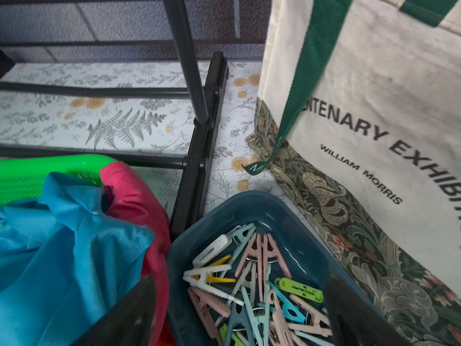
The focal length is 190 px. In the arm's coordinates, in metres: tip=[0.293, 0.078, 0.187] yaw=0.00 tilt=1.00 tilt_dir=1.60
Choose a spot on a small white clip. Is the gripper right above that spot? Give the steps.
Small white clip: pixel (205, 270)
Going straight down, the gripper lands at: (246, 292)
Gap right in the picture ≈ -0.049 m
Gap up in the picture ≈ 0.021 m
Picture right, in the arm's axes = (cos(yaw), sin(yaw)) = (cos(0.00), sin(0.00)) = (1.000, 0.000)
Picture up, in the arm's axes = (-sin(yaw), cos(yaw)) = (0.000, 1.000)
Move = gap right × picture right + gap up × picture up = -0.049 × (1.000, 0.000) + 0.021 × (0.000, 1.000) = (-0.049, 0.021) m
New position = tip + move = (0.293, 0.078) + (-0.049, 0.021) = (0.244, 0.099) m
Distance to move = √((-0.049)² + 0.021²) = 0.053 m
Lined up (within 0.02 m)? 0.053 ≥ 0.02, so no
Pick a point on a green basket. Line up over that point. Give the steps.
Green basket: pixel (25, 176)
Going straight down, the gripper lands at: (246, 292)
Gap right in the picture ≈ -0.274 m
Gap up in the picture ≈ 0.115 m
Picture right, in the arm's axes = (cos(yaw), sin(yaw)) = (cos(0.00), sin(0.00)) = (1.000, 0.000)
Picture up, in the arm's axes = (-sin(yaw), cos(yaw)) = (0.000, 1.000)
Move = gap right × picture right + gap up × picture up = -0.274 × (1.000, 0.000) + 0.115 × (0.000, 1.000) = (-0.274, 0.115) m
New position = tip + move = (0.293, 0.078) + (-0.274, 0.115) = (0.019, 0.193) m
Distance to move = √((-0.274)² + 0.115²) = 0.297 m
Lined up before the move (within 0.02 m)? 0.297 ≥ 0.02, so no
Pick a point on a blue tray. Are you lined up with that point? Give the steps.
Blue tray: pixel (255, 207)
Going straight down, the gripper lands at: (246, 292)
Gap right in the picture ≈ 0.015 m
Gap up in the picture ≈ 0.092 m
Picture right, in the arm's axes = (cos(yaw), sin(yaw)) = (cos(0.00), sin(0.00)) = (1.000, 0.000)
Picture up, in the arm's axes = (-sin(yaw), cos(yaw)) = (0.000, 1.000)
Move = gap right × picture right + gap up × picture up = 0.015 × (1.000, 0.000) + 0.092 × (0.000, 1.000) = (0.015, 0.092) m
New position = tip + move = (0.293, 0.078) + (0.015, 0.092) = (0.308, 0.170) m
Distance to move = √(0.015² + 0.092²) = 0.093 m
Lined up (within 0.02 m)? 0.093 ≥ 0.02, so no
